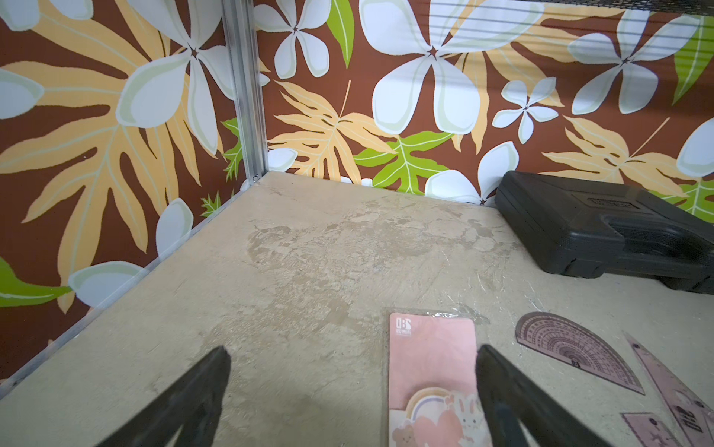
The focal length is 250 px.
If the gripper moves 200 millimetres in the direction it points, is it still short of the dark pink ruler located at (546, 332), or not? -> no
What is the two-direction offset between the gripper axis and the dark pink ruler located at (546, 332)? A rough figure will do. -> In gripper coordinates, pointing the fingers straight at the dark pink ruler located at (546, 332) calls for a shift of 20 centimetres right and 12 centimetres down.
